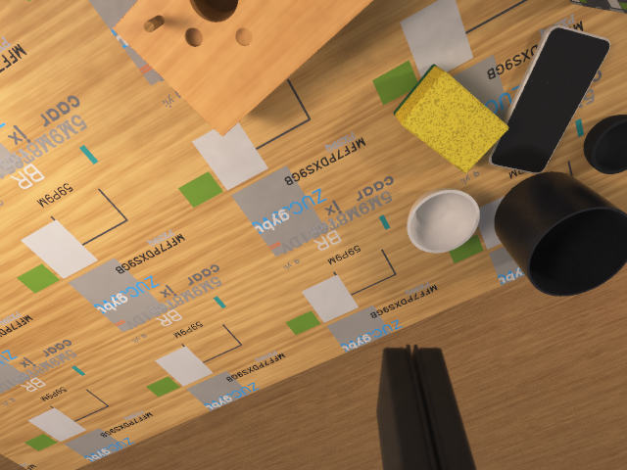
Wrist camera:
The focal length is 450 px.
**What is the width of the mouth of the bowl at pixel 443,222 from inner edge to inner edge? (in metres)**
0.073 m

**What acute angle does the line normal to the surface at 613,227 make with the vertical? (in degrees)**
90°

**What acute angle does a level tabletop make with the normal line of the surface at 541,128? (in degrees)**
90°

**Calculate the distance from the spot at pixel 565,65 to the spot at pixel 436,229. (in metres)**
0.210 m

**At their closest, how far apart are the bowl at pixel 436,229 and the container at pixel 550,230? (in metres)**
0.037 m

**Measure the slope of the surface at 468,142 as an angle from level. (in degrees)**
0°

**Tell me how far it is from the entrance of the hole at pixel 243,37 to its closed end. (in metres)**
0.004 m

